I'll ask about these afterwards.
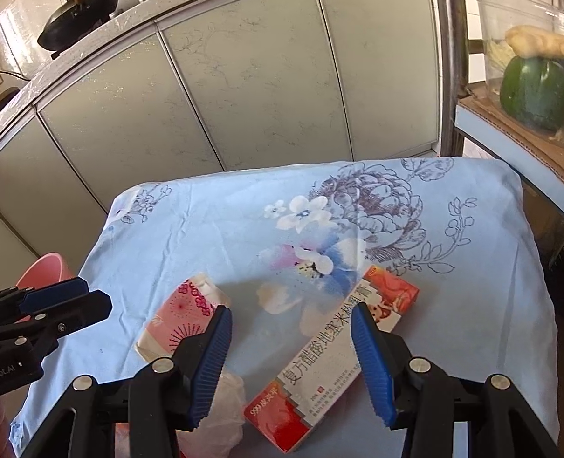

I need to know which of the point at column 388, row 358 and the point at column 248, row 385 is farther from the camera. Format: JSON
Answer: {"answer": "point at column 248, row 385"}
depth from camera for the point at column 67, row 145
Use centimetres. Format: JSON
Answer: {"answer_cm": 60.2}
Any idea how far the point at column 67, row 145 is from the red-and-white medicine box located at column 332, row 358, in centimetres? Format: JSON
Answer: {"answer_cm": 82.6}
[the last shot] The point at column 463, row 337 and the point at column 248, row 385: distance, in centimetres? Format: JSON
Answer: {"answer_cm": 15.7}
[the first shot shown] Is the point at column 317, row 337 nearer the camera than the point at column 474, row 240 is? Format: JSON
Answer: {"answer": true}
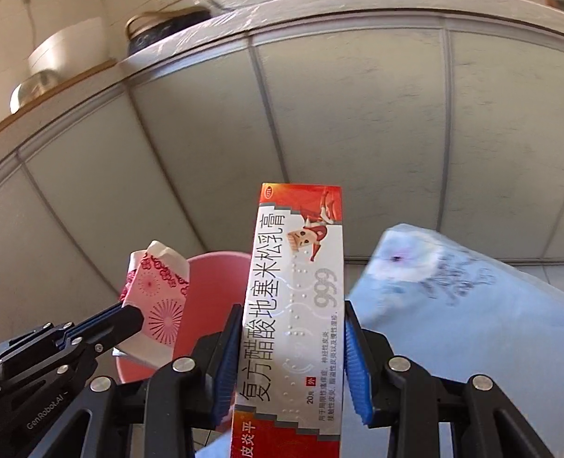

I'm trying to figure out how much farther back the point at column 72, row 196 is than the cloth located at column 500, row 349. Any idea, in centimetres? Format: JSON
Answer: {"answer_cm": 33.2}
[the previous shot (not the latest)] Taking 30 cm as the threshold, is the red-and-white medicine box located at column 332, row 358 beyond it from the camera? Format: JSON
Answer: {"answer": false}
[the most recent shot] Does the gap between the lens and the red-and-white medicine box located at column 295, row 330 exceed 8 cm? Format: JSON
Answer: {"answer": true}
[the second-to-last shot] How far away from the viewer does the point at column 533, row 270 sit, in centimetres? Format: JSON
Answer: {"answer_cm": 16.0}
